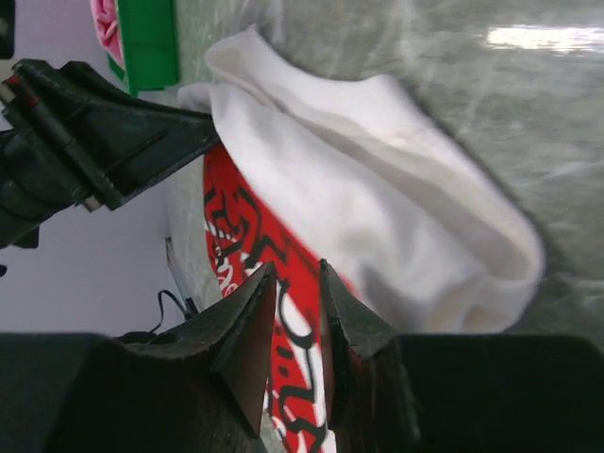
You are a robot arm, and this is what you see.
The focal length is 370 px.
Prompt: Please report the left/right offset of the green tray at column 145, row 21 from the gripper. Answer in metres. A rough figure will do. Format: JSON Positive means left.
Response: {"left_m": 0.19}

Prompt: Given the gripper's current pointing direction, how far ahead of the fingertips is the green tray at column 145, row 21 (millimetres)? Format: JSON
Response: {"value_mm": 373}

